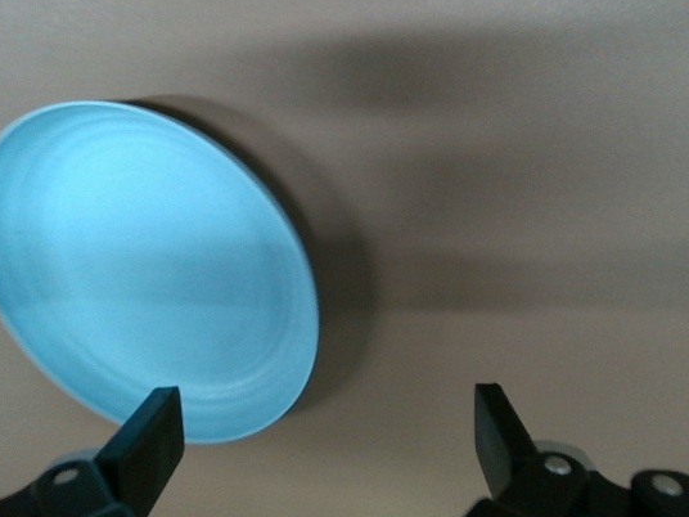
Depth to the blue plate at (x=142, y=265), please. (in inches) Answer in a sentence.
The distance between the lens and the blue plate at (x=142, y=265) is 11.0in.

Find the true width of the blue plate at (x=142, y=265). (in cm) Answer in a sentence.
Width-wise, the blue plate at (x=142, y=265) comes in at 20.4cm.

